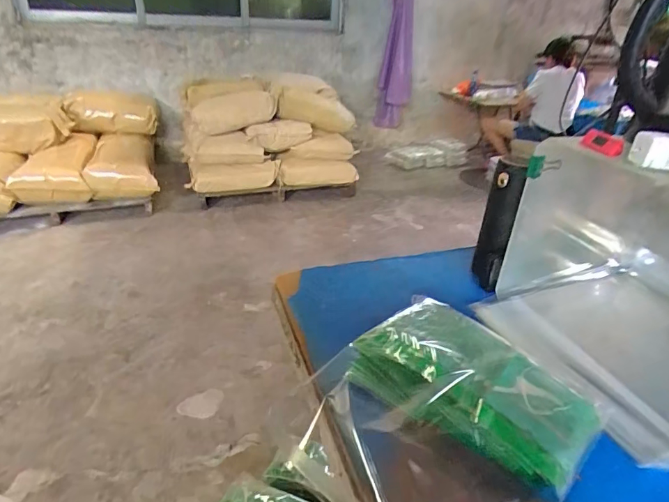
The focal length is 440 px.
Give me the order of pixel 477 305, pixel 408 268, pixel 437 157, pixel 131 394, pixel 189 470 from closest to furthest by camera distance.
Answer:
1. pixel 477 305
2. pixel 408 268
3. pixel 189 470
4. pixel 131 394
5. pixel 437 157

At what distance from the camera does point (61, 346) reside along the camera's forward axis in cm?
169.1

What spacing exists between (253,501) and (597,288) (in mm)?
942

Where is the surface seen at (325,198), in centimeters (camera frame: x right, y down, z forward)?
(-5.6, -31.3, 259.3)

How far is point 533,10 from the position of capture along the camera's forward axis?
2.288 meters

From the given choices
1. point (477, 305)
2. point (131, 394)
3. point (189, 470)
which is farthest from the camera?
point (131, 394)

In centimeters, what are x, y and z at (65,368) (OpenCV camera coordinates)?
(-98.6, 43.1, 159.8)

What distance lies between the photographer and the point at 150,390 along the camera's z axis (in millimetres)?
1536

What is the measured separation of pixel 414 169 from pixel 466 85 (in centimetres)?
55.2

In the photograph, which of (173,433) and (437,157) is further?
(437,157)

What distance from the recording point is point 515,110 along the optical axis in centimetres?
245.9

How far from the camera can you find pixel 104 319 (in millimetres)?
1953

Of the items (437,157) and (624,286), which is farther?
(437,157)

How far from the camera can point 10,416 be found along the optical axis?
4.905 feet

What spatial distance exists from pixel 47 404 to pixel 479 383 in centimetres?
157.8

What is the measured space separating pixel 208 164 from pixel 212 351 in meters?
1.414

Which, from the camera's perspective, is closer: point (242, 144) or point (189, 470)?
point (189, 470)

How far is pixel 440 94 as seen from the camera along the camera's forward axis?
2.486 meters

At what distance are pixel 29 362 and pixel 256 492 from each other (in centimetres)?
108.9

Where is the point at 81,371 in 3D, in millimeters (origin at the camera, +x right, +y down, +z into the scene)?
(-932, 443, 1603)

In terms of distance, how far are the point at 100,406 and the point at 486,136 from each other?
7.964 feet

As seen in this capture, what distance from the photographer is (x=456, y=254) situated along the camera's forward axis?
83.3cm

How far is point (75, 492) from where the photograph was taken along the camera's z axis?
3.961ft
